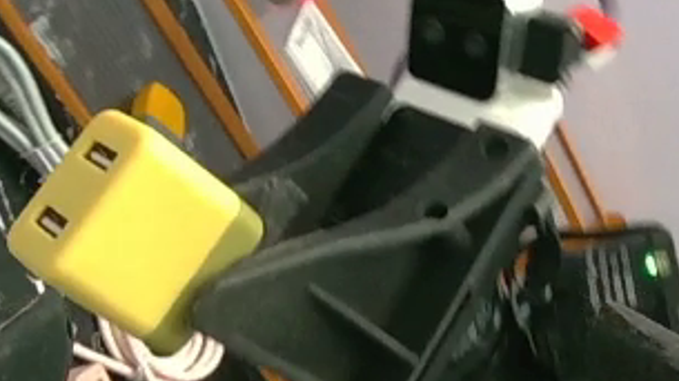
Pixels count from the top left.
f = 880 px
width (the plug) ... 0.04 m
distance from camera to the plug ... 0.19 m
